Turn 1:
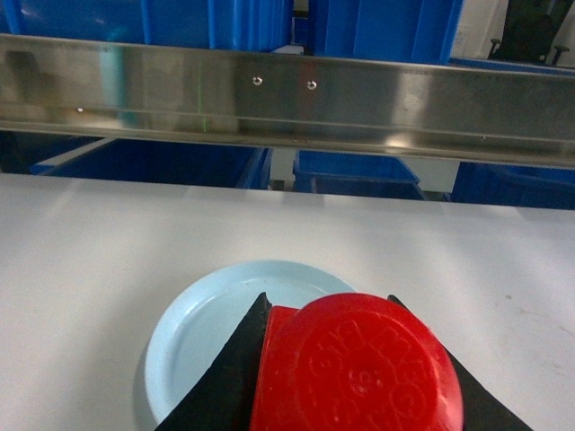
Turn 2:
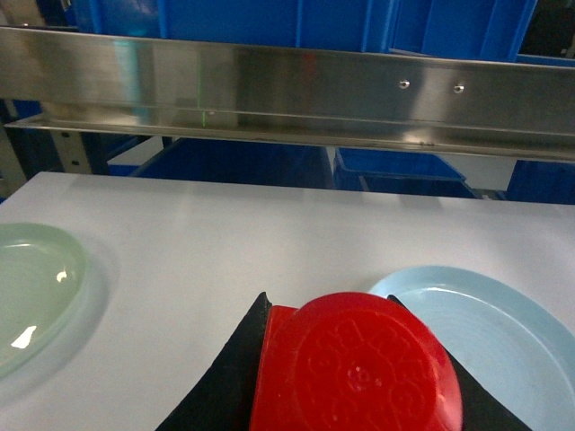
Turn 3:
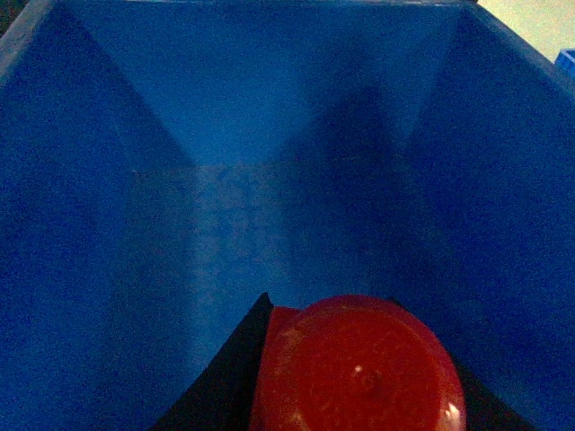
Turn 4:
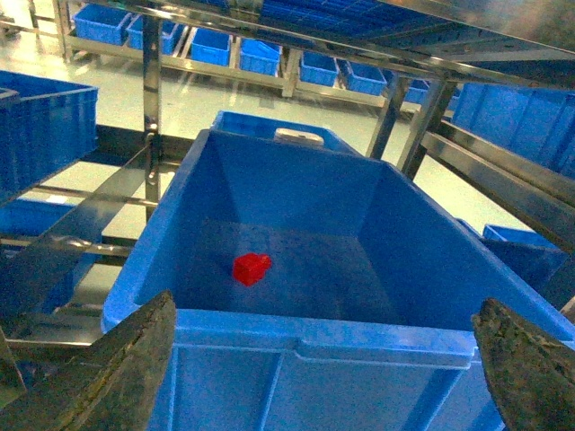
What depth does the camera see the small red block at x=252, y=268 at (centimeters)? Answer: 52.2
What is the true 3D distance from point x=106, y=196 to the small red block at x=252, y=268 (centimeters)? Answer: 36.1
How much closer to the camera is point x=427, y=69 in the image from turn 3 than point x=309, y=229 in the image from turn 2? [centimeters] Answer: 7.3
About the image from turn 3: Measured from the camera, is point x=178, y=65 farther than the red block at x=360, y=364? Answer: yes
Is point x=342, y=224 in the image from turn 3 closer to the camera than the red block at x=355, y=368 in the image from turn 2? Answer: no
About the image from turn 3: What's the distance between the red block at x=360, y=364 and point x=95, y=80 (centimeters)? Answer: 32.8
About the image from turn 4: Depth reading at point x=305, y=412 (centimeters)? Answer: 26.5
